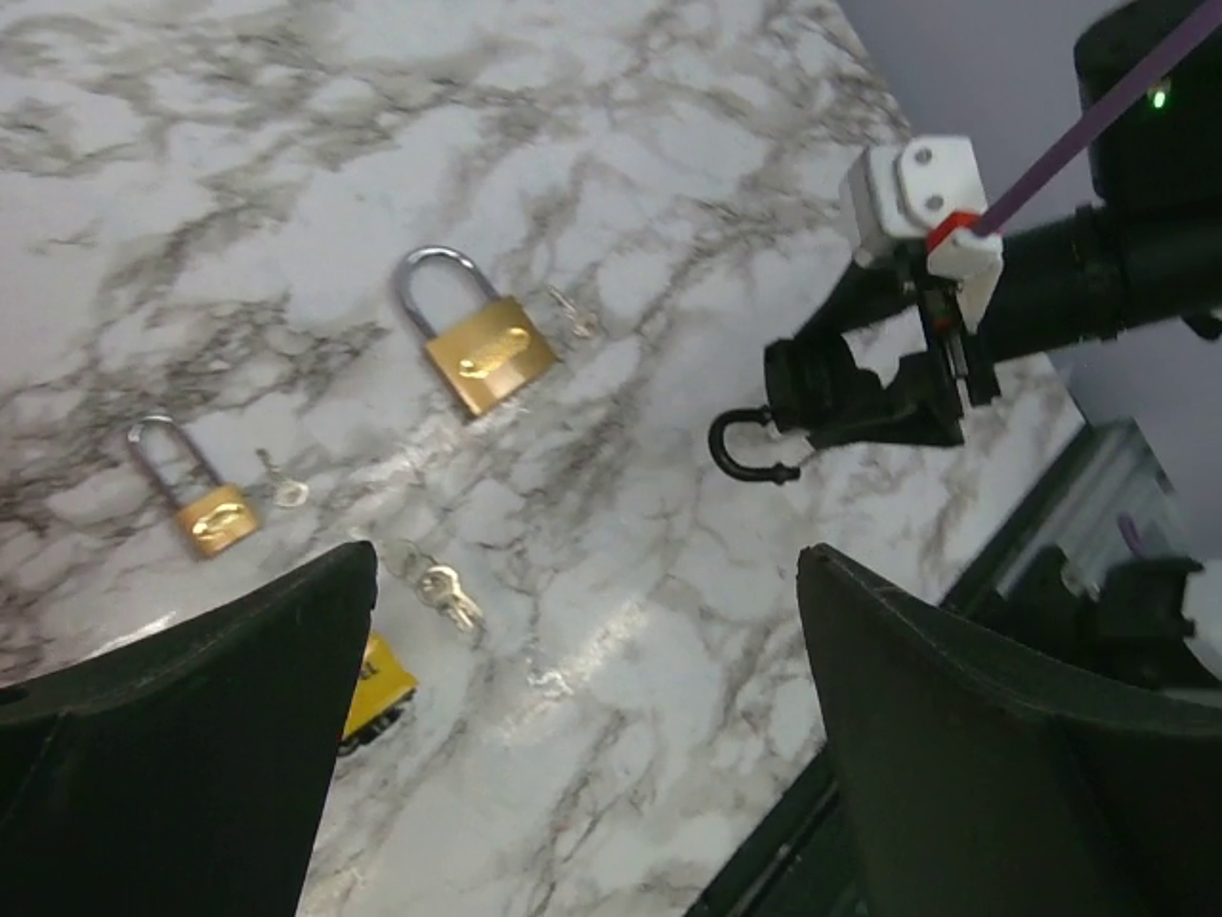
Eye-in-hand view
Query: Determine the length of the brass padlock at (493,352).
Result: 10.1 cm
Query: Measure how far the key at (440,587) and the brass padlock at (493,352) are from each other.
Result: 13.7 cm
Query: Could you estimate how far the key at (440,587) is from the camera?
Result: 40.7 cm
